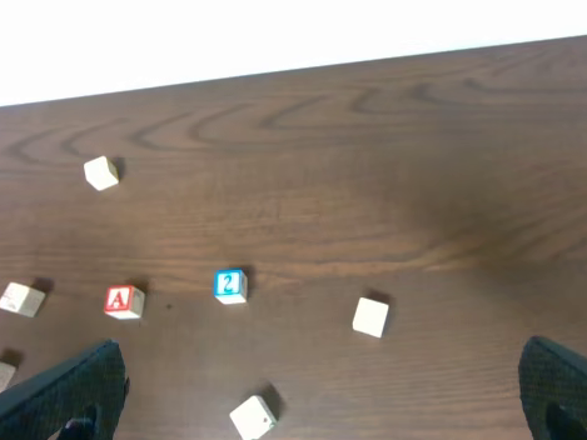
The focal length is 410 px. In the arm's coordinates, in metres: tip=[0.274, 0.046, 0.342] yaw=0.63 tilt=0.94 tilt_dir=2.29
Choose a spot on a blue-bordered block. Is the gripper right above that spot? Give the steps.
Blue-bordered block: at (228, 279)
Going straight down, the gripper lands at: (359, 427)
Error right in the picture ≈ -0.138 m
Error up in the picture ≈ 0.147 m
Picture right, in the arm's axes = (cos(yaw), sin(yaw)) = (cos(0.63), sin(0.63)) = (0.808, 0.589)
Picture up, in the arm's axes = (-sin(yaw), cos(yaw)) = (-0.589, 0.808)
Move = error right * picture right + error up * picture up = -0.138 * (0.808, 0.589) + 0.147 * (-0.589, 0.808) = (-0.198, 0.037) m
Goal = tip + move = (0.274, 0.046) + (-0.198, 0.037) = (0.076, 0.083) m
Length of the move = sqrt((-0.198)^2 + 0.037^2) = 0.201 m
Lined up (within 0.02 m)? 0.201 >= 0.02, so no
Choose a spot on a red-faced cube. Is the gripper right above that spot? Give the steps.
Red-faced cube: at (125, 296)
Going straight down, the gripper lands at: (359, 427)
Error right in the picture ≈ -0.255 m
Error up in the picture ≈ 0.130 m
Picture right, in the arm's axes = (cos(yaw), sin(yaw)) = (cos(0.63), sin(0.63)) = (0.808, 0.589)
Picture up, in the arm's axes = (-sin(yaw), cos(yaw)) = (-0.589, 0.808)
Move = error right * picture right + error up * picture up = -0.255 * (0.808, 0.589) + 0.130 * (-0.589, 0.808) = (-0.283, -0.045) m
Goal = tip + move = (0.274, 0.046) + (-0.283, -0.045) = (-0.009, 0.001) m
Length of the move = sqrt((-0.283)^2 + (-0.045)^2) = 0.287 m
Lined up (within 0.02 m)? 0.287 >= 0.02, so no
